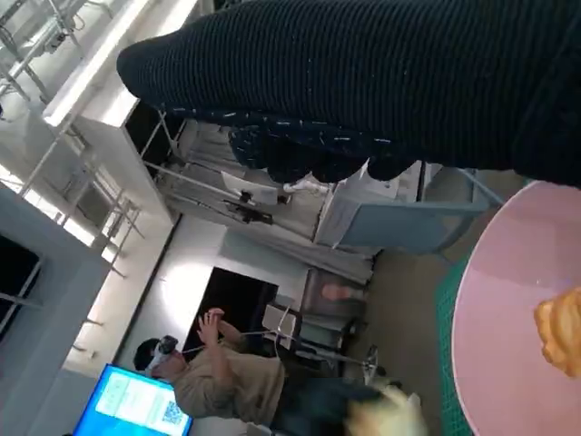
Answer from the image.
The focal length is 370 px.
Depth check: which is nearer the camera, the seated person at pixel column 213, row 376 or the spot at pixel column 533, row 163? The spot at pixel column 533, row 163.
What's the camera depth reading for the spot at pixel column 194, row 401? 62.4 inches.
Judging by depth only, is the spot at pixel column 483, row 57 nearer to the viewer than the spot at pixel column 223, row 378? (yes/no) Yes.
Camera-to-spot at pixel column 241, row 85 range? 3.1 inches.
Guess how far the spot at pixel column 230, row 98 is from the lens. 3.2 inches.
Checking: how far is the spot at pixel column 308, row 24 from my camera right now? 2.9 inches.
